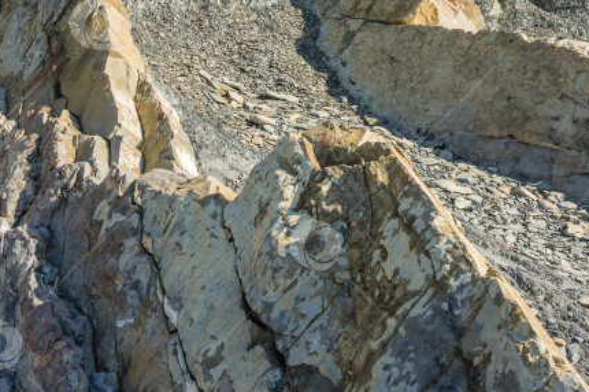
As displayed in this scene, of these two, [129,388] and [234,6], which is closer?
[129,388]

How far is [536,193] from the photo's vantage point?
25.9 ft

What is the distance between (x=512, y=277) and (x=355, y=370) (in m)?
2.45

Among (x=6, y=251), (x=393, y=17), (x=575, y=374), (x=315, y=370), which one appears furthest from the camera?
(x=393, y=17)

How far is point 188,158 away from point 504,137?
437cm

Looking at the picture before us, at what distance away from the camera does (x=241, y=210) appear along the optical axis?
15.2ft

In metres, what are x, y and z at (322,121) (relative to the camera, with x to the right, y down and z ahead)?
(0.42, -1.08, 9.41)

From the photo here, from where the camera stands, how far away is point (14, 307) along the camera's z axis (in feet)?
17.6

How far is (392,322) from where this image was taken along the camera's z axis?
11.6 feet

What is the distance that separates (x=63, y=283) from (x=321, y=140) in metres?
2.51

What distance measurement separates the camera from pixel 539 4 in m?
12.4

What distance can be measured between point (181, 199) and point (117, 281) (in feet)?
2.49

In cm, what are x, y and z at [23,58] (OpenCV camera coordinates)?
(-331, -173, 865)

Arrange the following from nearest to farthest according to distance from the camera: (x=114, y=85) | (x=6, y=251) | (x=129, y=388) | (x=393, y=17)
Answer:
(x=129, y=388) → (x=6, y=251) → (x=114, y=85) → (x=393, y=17)

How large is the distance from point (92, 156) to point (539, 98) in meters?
5.63

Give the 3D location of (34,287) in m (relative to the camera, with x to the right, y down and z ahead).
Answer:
(-1.92, 0.68, 5.34)

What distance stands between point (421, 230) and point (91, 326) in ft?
8.98

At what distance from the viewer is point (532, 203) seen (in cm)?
767

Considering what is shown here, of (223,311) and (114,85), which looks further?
(114,85)

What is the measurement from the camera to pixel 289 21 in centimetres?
1167

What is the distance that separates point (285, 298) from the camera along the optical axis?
4.02m

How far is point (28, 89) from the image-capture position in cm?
813
